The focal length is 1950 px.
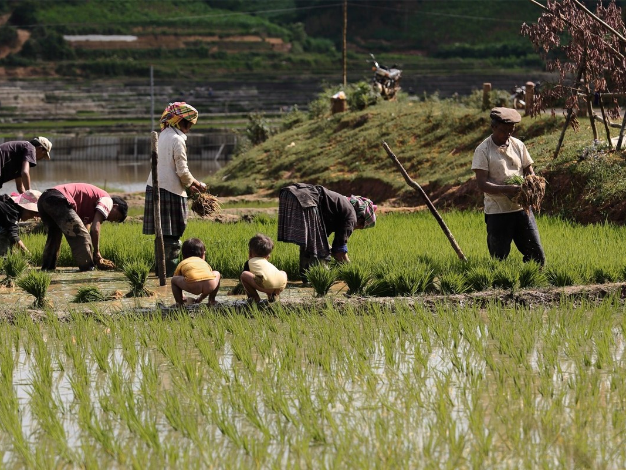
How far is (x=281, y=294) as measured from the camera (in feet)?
43.9

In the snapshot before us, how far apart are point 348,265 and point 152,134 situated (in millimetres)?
1881

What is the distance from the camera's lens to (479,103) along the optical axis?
3657 cm

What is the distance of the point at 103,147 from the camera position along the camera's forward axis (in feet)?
220

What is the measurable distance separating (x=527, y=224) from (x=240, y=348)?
13.4 ft

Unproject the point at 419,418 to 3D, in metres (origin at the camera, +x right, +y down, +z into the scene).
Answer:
(0.43, 0.75, 7.94)

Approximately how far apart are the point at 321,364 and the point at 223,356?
67 cm

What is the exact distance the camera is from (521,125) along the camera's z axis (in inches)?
1134

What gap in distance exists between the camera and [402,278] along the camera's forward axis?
12768 millimetres

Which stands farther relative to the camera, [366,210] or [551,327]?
[366,210]

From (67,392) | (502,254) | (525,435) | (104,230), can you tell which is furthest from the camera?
(104,230)

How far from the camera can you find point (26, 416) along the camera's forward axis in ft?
27.2

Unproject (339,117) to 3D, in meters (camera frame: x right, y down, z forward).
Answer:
(0.55, -2.44, 40.60)

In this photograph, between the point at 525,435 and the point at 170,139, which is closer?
the point at 525,435

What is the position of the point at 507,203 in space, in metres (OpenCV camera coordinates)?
(1.32, -0.21, 13.24)

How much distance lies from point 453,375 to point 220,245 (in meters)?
7.16

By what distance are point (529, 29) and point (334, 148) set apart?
1397 cm

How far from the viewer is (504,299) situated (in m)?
12.3

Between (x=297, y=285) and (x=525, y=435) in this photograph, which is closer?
(x=525, y=435)

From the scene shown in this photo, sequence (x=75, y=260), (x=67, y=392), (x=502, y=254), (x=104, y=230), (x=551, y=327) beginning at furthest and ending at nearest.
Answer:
(x=104, y=230)
(x=75, y=260)
(x=502, y=254)
(x=551, y=327)
(x=67, y=392)

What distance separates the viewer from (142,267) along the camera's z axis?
43.9ft

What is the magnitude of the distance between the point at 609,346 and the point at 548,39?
13.0 metres

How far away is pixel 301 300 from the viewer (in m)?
12.2
